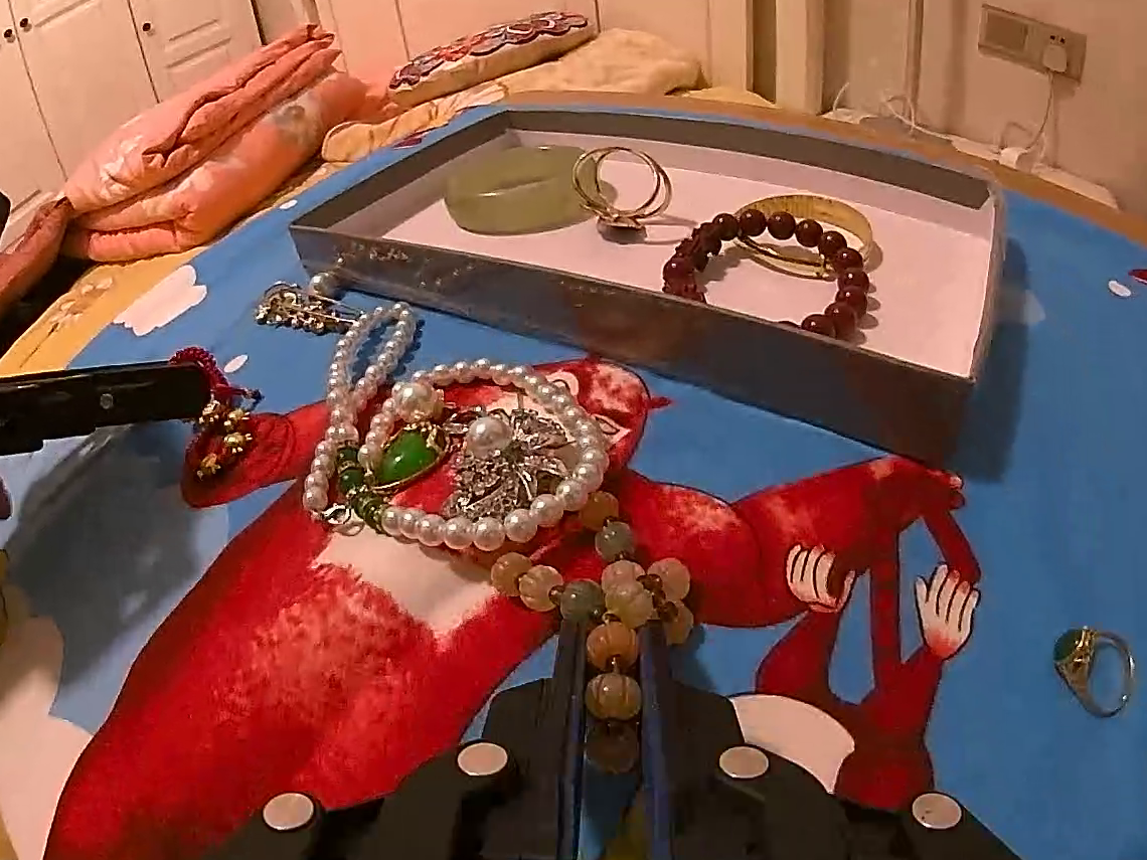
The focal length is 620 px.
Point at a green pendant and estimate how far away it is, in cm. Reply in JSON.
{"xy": [416, 449], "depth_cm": 17.6}
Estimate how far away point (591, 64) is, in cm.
83.1
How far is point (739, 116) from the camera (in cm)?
37.9
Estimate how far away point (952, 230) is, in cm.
24.3
